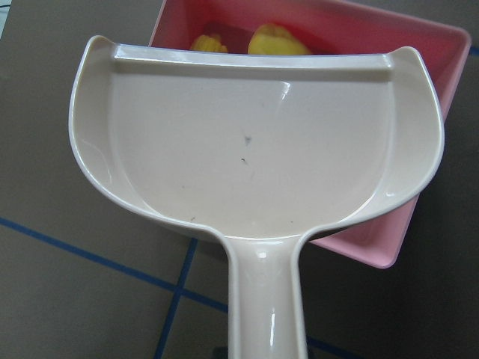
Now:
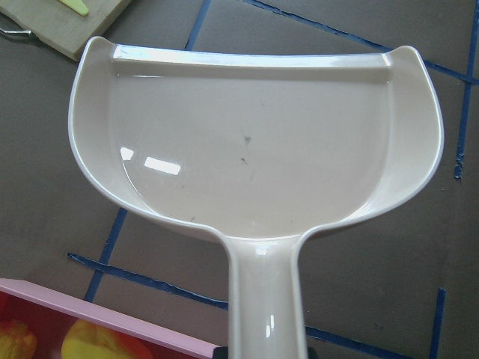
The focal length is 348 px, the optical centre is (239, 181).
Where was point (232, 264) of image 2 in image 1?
moved
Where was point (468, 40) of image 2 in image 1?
out of view
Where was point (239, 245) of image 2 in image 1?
moved
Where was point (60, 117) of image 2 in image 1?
out of view
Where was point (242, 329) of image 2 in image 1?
moved
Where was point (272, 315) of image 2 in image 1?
moved
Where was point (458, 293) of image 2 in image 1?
out of view
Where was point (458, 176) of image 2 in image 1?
out of view
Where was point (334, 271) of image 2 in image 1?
out of view
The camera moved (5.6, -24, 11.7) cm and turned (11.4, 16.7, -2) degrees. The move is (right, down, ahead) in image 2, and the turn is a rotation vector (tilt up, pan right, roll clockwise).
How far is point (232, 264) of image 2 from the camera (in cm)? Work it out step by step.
Same point in image 1: it moved, so can't triangulate
Estimated depth ≈ 14.8 cm
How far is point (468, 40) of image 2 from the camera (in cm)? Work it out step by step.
Same point in image 1: out of view, so can't triangulate
Estimated depth ≈ 52.6 cm
